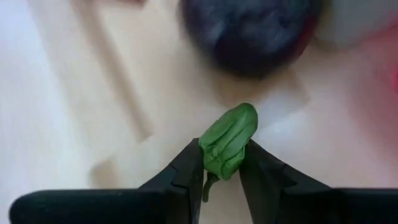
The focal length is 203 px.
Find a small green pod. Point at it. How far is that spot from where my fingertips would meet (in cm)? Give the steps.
Where the fingertips would meet: at (221, 147), depth ~ 10.9 cm
Small green pod: at (229, 140), depth ~ 9.2 cm
Forward = object depth - fingertip depth = 9.2 - 10.9 = -1.7 cm
Right of the fingertips ~ 0.2 cm
Down from the fingertips ~ -0.6 cm
Straight-line distance = sqrt(forward**2 + right**2 + down**2) = sqrt((-1.7)**2 + 0.2**2 + (-0.6)**2) = 1.8 cm
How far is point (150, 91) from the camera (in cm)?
12.6
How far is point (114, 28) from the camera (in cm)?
13.9
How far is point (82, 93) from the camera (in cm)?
13.0
